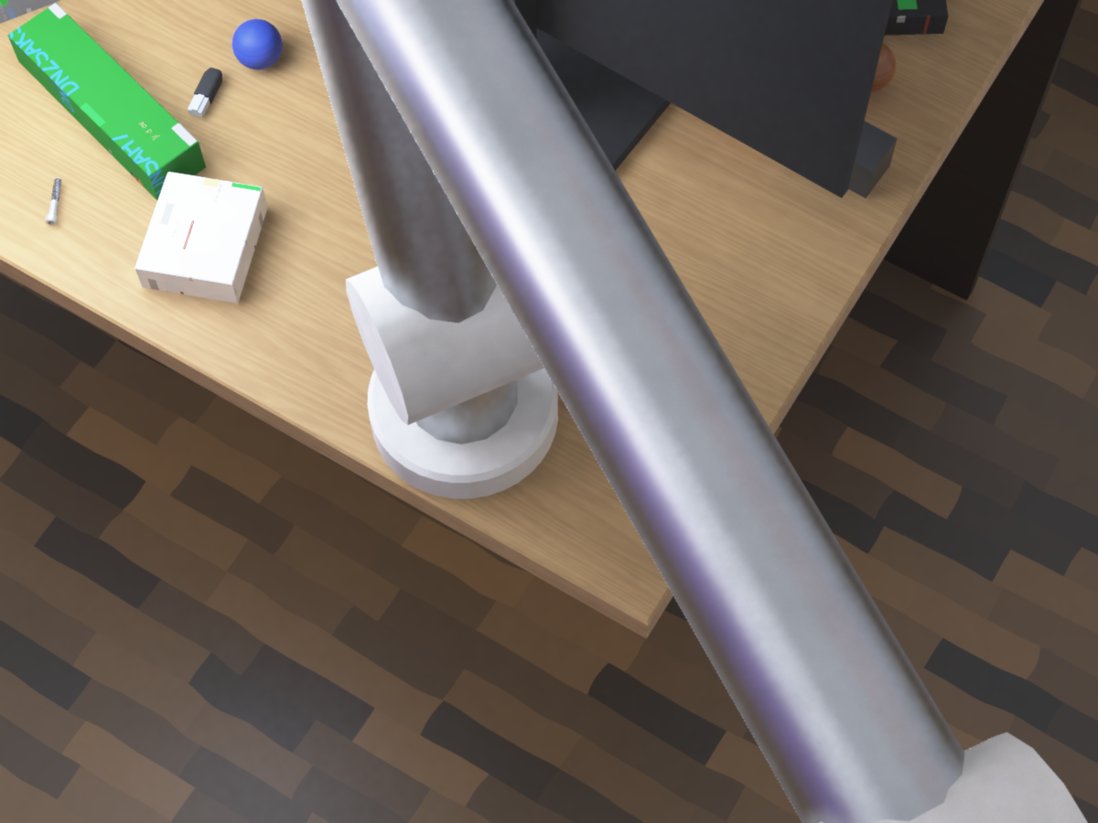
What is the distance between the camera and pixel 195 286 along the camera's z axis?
1418mm

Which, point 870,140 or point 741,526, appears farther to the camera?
point 870,140

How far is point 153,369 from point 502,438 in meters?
0.937

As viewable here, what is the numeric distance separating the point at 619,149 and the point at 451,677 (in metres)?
0.732

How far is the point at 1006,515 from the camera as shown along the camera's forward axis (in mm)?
2083

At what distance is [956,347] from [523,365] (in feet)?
3.457

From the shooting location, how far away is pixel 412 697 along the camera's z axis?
6.548 ft

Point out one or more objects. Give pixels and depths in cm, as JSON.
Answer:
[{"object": "ball", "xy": [257, 44], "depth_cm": 149.5}]

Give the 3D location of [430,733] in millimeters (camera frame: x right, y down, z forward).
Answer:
(-123, 334, 1978)

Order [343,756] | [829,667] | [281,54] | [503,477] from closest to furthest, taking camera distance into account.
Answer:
[829,667] → [503,477] → [281,54] → [343,756]

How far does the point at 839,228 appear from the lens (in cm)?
145.5

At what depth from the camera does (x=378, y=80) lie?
1077 millimetres

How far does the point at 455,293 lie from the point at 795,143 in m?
0.290

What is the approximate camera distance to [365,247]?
4.761 ft

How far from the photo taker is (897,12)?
1.518 metres

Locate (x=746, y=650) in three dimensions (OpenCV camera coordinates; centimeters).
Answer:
(8.8, 10.6, 84.9)

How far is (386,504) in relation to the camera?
2.096m

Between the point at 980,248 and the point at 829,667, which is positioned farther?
the point at 980,248
